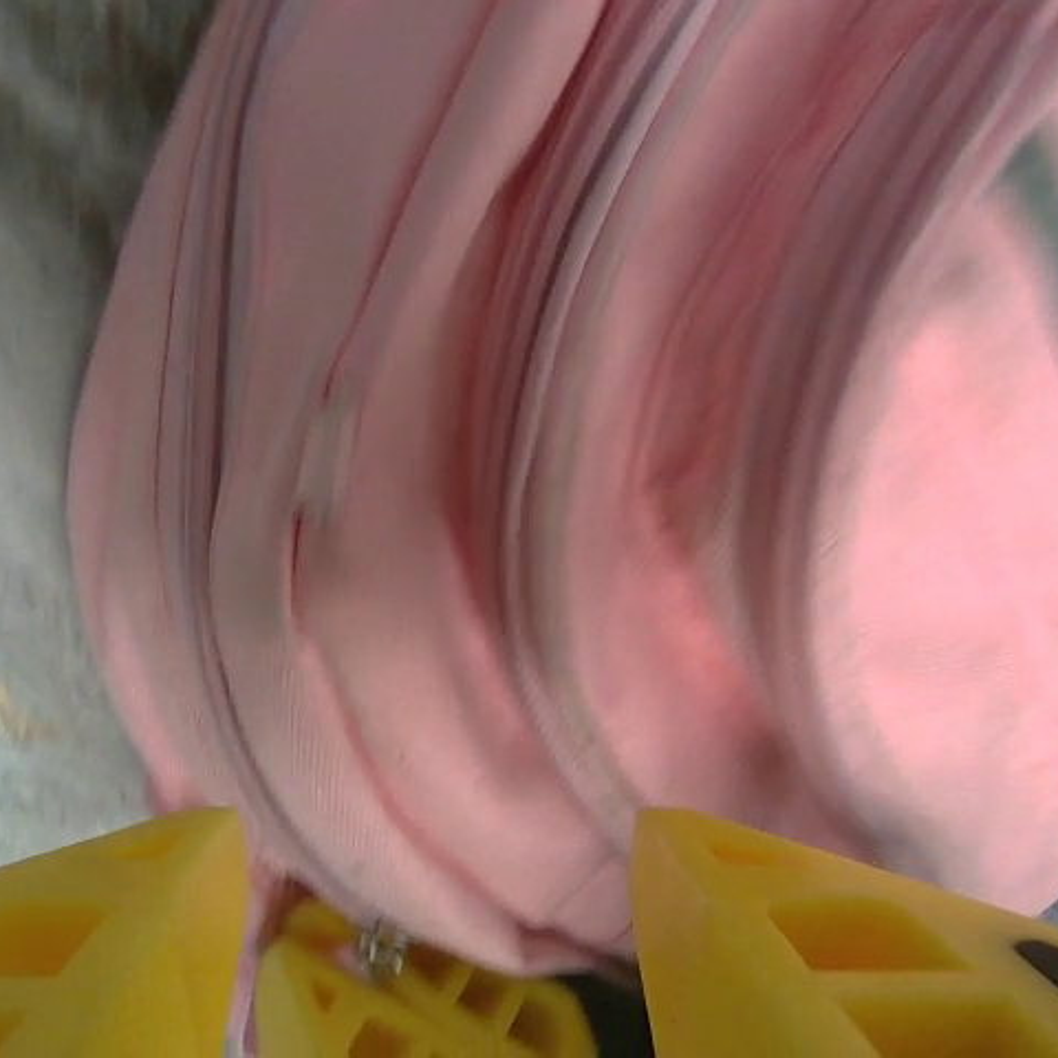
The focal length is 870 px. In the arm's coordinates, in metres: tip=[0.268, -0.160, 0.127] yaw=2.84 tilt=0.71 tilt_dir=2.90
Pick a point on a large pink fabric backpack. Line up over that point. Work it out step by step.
Large pink fabric backpack: at (602, 571)
Going straight down, the gripper lands at: (62, 533)
Offset right in the image ≈ 0.037 m
Offset up in the image ≈ 0.018 m (measured parallel to the ground, though from here the point appears below the landing spot)
Image right, in the arm's axes = (cos(yaw), sin(yaw)) = (cos(2.84), sin(2.84)) = (-0.955, 0.297)
Image up, in the arm's axes = (-sin(yaw), cos(yaw)) = (-0.297, -0.955)
Move = offset right × image right + offset up × image up = 0.037 × (-0.955, 0.297) + 0.018 × (-0.297, -0.955) = (-0.041, -0.006) m
Target = tip + move = (0.268, -0.160) + (-0.041, -0.006) = (0.227, -0.166) m
Distance to move = √((-0.041)² + (-0.006)²) = 0.041 m
Already lined up (within 0.02 m)? 0.041 ≥ 0.02, so no
